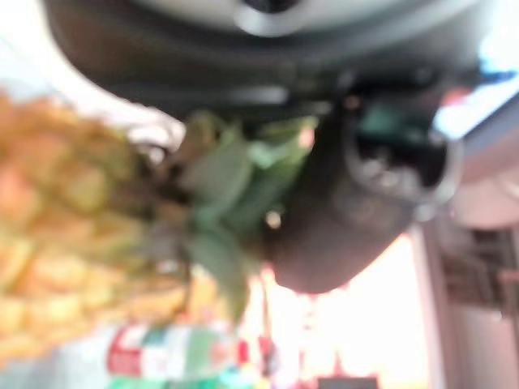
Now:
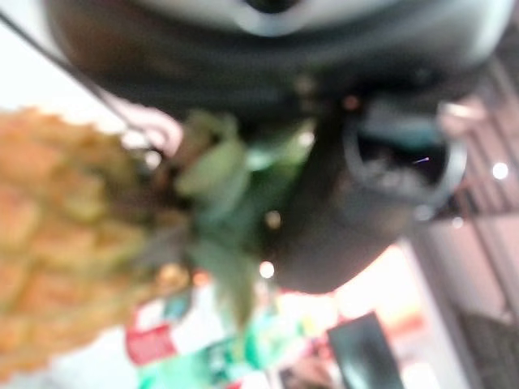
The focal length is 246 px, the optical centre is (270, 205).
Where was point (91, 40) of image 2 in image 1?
on the gripper
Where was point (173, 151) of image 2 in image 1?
on the gripper
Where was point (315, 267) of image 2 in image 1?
on the gripper
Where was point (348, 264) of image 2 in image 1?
on the gripper
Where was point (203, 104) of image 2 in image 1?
on the gripper
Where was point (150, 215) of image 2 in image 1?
moved
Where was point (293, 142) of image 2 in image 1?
moved
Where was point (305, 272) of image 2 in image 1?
on the gripper
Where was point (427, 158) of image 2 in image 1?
on the gripper
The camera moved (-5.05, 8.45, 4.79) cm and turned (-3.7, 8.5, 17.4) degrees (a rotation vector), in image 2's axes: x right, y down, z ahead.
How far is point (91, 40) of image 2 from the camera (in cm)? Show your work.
Match in image 1: it moves with the camera, so can't triangulate
Depth ≈ 4.6 cm
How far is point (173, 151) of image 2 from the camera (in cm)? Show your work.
Match in image 1: it moves with the camera, so can't triangulate
Depth ≈ 7.9 cm
